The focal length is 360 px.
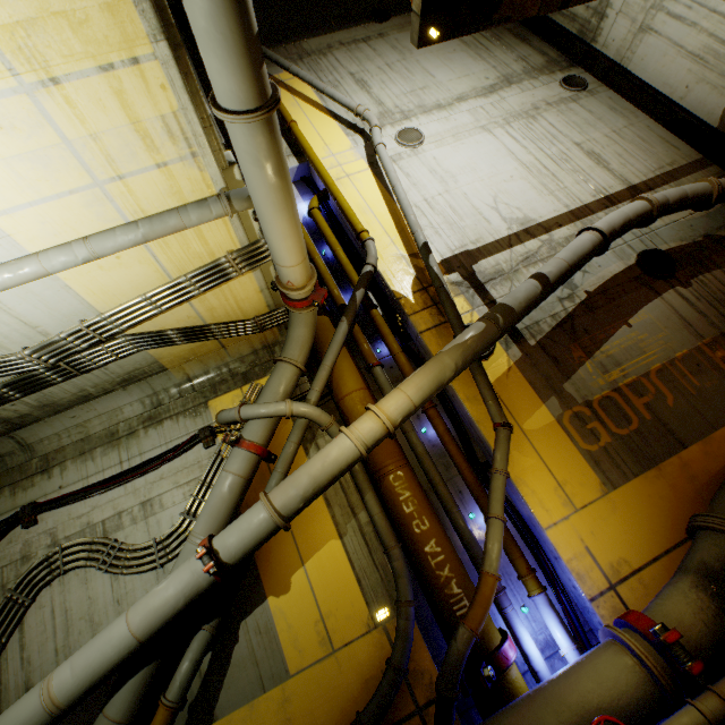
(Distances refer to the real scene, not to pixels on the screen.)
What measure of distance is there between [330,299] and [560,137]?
315 inches

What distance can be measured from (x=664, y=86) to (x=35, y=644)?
1804 centimetres

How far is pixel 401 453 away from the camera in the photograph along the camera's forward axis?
620 cm

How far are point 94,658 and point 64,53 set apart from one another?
6031 millimetres

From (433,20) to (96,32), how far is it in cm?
404

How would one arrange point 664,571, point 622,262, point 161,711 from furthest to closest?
point 622,262
point 664,571
point 161,711

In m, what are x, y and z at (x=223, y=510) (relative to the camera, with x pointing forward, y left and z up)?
(5.34, 2.04, -2.18)

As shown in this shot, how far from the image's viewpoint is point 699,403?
663 centimetres

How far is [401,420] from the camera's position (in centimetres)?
549

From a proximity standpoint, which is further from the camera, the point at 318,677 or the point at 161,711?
the point at 318,677

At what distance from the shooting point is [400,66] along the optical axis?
38.6 ft

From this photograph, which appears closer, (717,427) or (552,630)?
(552,630)

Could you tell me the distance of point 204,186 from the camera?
4184 mm

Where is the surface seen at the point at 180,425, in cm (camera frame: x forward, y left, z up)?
(664, 333, -115)

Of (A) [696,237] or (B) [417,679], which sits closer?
(B) [417,679]

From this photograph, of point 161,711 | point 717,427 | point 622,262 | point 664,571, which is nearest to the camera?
point 161,711

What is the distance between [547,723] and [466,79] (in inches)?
582

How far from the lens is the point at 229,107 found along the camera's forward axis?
3.20 meters

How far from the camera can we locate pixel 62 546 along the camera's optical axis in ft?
18.8

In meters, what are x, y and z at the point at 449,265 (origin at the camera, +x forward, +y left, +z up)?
(8.14, -1.95, 2.18)

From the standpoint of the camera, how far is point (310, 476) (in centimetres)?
502

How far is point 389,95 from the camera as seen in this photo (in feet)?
36.2

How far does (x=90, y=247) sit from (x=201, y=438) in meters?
3.61
